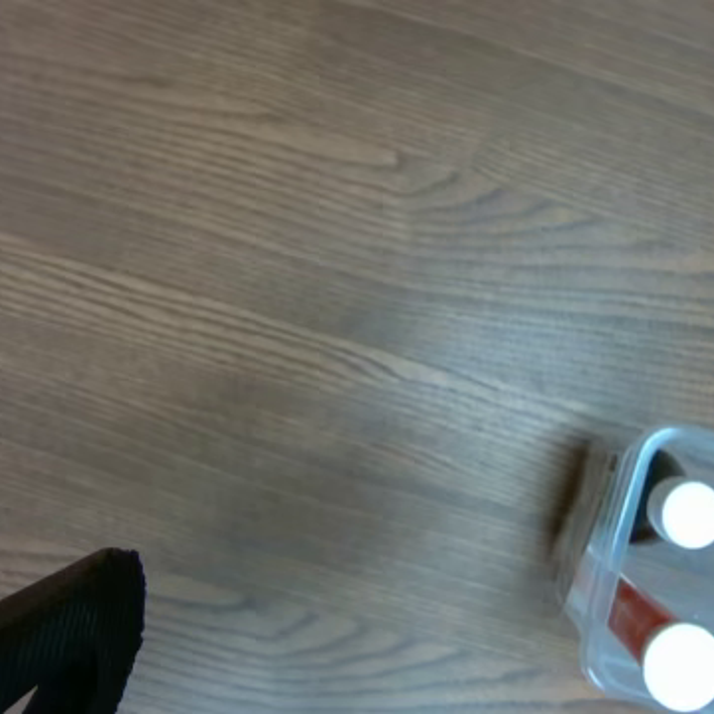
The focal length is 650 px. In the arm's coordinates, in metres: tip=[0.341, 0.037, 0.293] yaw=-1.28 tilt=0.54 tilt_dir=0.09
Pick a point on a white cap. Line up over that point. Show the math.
White cap: at (687, 665)
Spot straight below the gripper: (388, 450)
Error right in the image ≈ 0.119 m
Error up in the image ≈ -0.080 m
Image right, in the arm's axes = (cos(yaw), sin(yaw)) = (cos(-1.28), sin(-1.28)) = (0.287, -0.958)
Image up, in the arm's axes = (-sin(yaw), cos(yaw)) = (0.958, 0.287)
Move = error right × image right + error up × image up = 0.119 × (0.287, -0.958) + (-0.080) × (0.958, 0.287) = (-0.042, -0.137) m
Goal = tip + move = (0.341, 0.037) + (-0.042, -0.137) = (0.299, -0.100) m
Distance to move = √((-0.042)² + (-0.137)²) = 0.143 m
Lined up before moving (within 0.02 m)? 0.143 ≥ 0.02, so no
